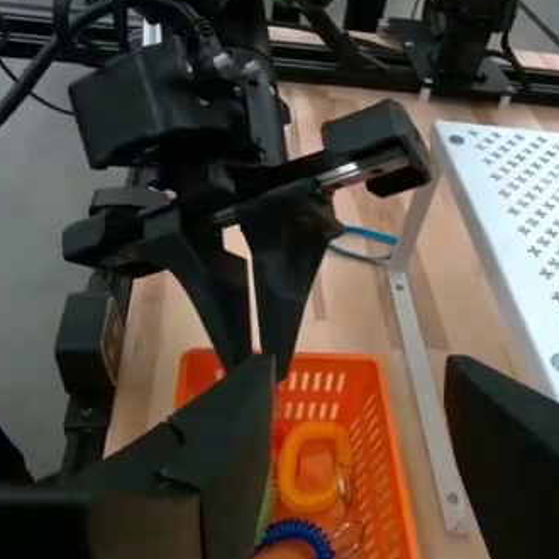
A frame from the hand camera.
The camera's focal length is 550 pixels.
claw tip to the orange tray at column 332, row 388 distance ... 21.8 cm
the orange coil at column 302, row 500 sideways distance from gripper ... 1.4 cm to the left
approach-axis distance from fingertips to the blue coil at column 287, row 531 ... 12.7 cm
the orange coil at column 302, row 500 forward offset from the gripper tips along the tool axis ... 14.0 cm
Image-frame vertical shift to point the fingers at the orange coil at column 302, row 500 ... down
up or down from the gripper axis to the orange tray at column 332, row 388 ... down
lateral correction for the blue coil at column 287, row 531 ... left
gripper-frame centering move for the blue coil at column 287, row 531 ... 2.2 cm to the left; 16.6 cm down
